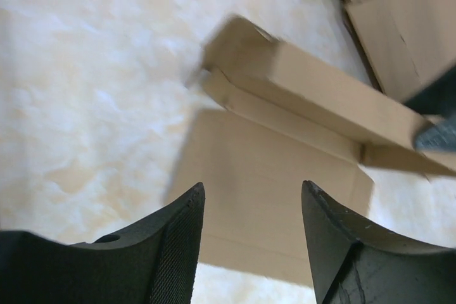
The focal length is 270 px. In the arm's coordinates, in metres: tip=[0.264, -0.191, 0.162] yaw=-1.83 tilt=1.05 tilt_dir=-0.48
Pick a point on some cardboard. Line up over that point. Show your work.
Cardboard: at (253, 164)
Where the gripper would land: (204, 188)
Offset right in the picture ≈ 0.054 m
Offset up in the picture ≈ 0.028 m
Picture right, in the arm's axes = (cos(yaw), sin(yaw)) = (cos(-1.83), sin(-1.83)) = (-0.256, -0.967)
Picture up, in the arm's axes = (-sin(yaw), cos(yaw)) = (0.967, -0.256)
Move = offset right · picture right + offset up · picture up = 0.054 · (-0.256, -0.967) + 0.028 · (0.967, -0.256) = (0.013, -0.059) m
Goal = tip + move = (0.264, -0.191) + (0.013, -0.059) = (0.277, -0.250) m
Distance to move = √(0.013² + (-0.059)²) = 0.060 m
Already lined up (within 0.02 m)? 0.060 ≥ 0.02, so no
